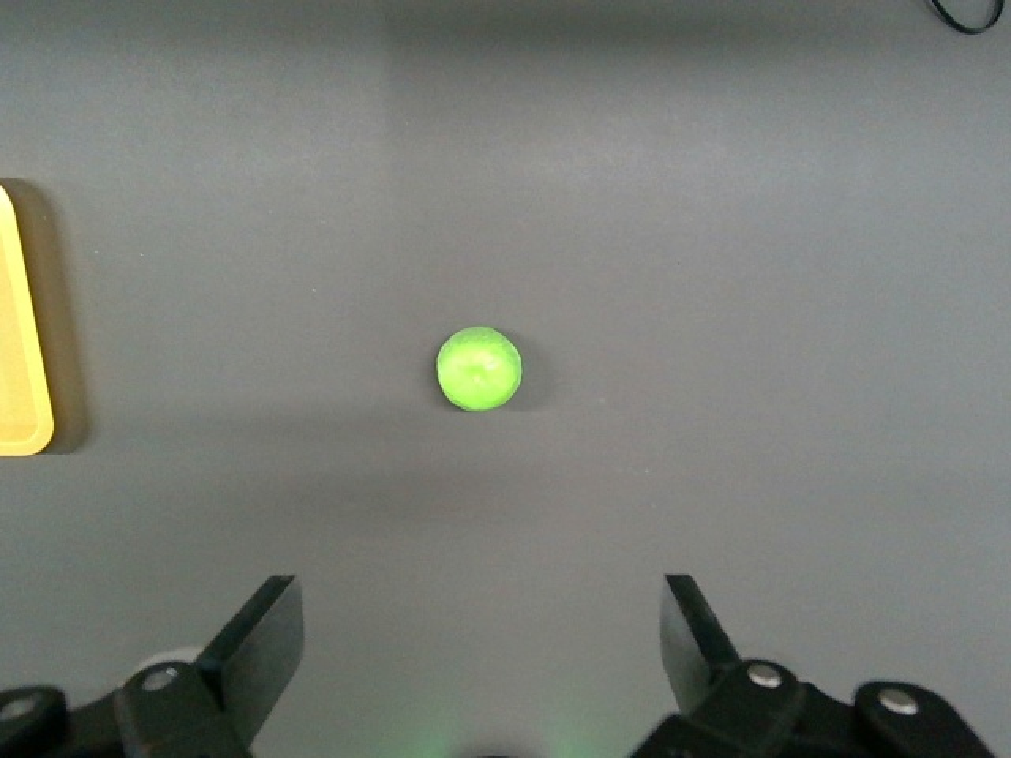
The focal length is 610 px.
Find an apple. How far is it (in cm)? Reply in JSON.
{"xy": [477, 367], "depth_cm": 51.0}
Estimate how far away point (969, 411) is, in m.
0.585
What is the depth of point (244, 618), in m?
0.128
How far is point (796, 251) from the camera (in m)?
0.553
